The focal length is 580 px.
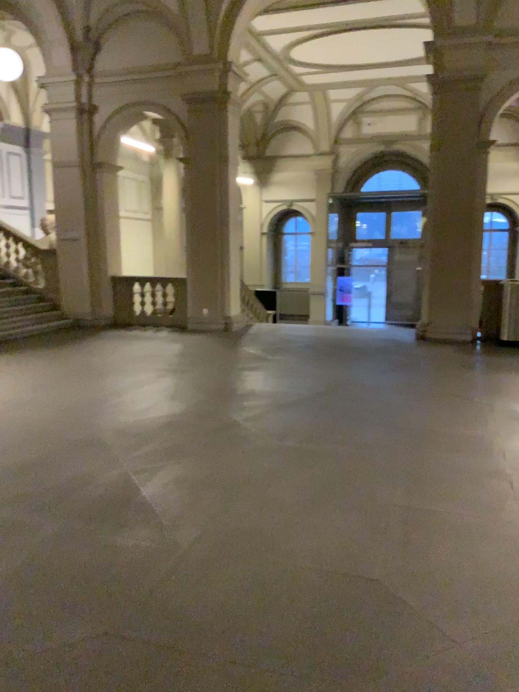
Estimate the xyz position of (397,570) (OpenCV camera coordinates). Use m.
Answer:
(0.68, 1.13, 2.81)

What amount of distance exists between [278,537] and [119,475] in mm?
1368

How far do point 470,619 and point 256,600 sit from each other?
0.91 meters

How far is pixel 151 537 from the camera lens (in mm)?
3123

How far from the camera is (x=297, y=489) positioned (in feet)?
12.3

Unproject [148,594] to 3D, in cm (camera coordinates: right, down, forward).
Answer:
(-50, 116, 262)

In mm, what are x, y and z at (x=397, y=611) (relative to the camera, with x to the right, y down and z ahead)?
(601, 1178, 2496)

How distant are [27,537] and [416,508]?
223cm

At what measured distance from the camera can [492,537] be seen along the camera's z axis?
3.11 meters

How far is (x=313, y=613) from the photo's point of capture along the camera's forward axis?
248 centimetres

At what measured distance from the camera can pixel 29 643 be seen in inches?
90.0

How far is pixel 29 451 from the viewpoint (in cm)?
441

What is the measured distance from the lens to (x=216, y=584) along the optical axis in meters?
2.70

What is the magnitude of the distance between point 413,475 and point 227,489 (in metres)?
1.29

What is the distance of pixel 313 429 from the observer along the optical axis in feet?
16.3

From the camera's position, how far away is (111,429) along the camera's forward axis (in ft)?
16.1
